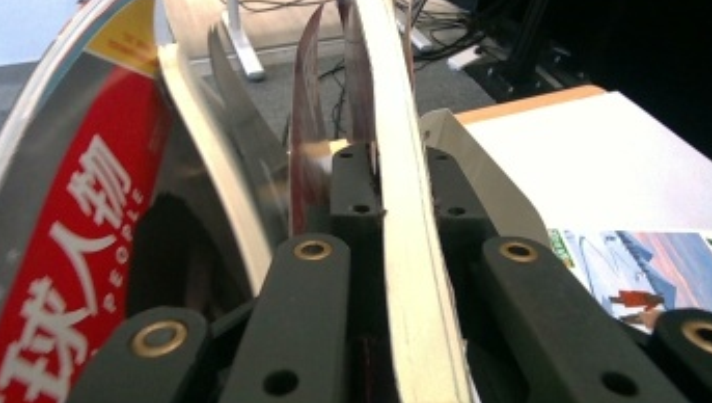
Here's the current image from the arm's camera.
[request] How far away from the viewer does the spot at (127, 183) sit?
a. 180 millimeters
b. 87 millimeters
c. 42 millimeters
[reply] a. 180 millimeters
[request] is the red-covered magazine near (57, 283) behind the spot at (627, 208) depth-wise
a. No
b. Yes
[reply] a. No
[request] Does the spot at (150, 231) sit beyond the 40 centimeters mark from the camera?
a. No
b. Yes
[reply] a. No
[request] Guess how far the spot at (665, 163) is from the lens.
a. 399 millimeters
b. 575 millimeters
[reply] b. 575 millimeters
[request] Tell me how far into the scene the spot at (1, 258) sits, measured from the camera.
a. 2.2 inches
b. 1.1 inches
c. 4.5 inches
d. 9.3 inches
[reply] c. 4.5 inches
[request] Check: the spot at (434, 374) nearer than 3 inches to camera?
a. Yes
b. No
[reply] a. Yes
